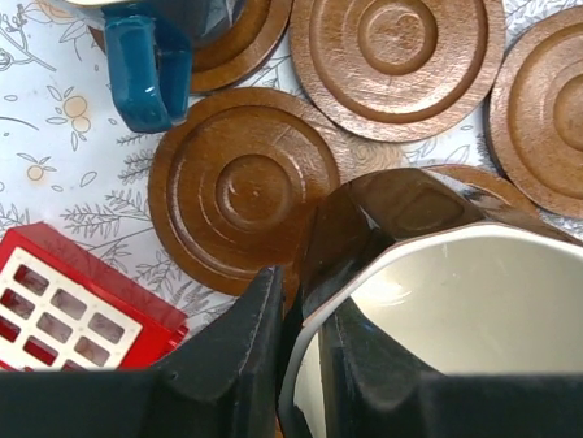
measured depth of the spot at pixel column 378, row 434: 1.9 inches
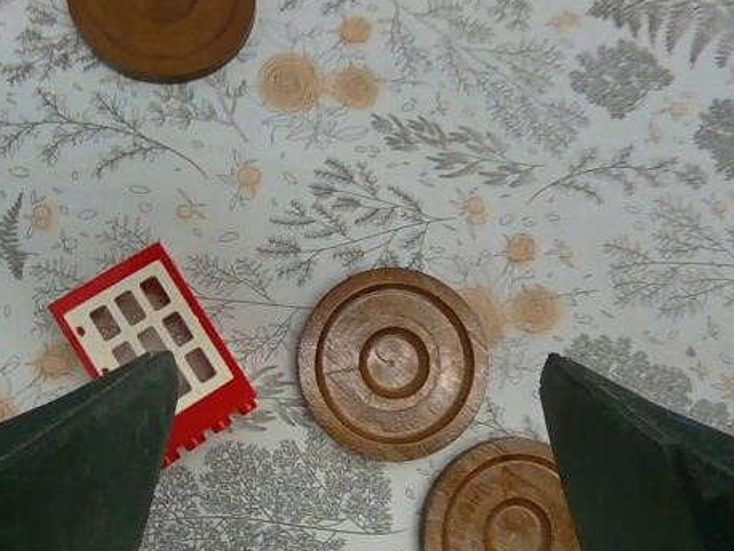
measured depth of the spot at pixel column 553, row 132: 16.1 inches
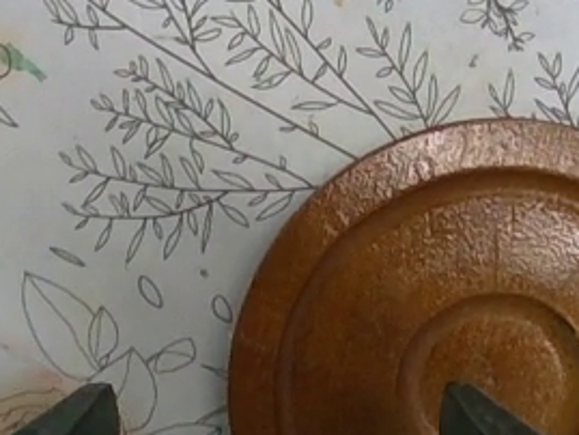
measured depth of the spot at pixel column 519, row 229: 6.7 inches
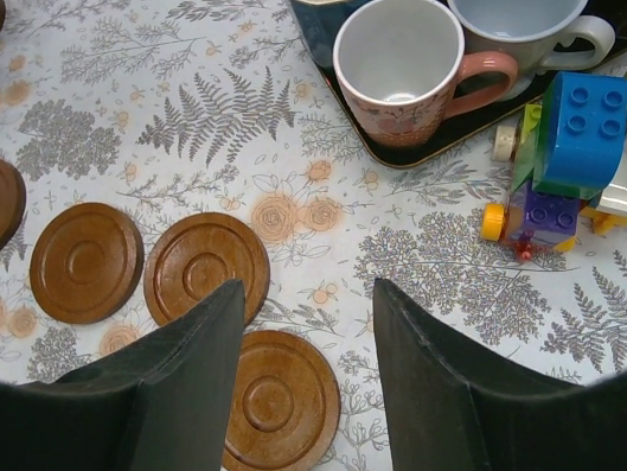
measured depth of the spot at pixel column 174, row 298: 15.2 inches
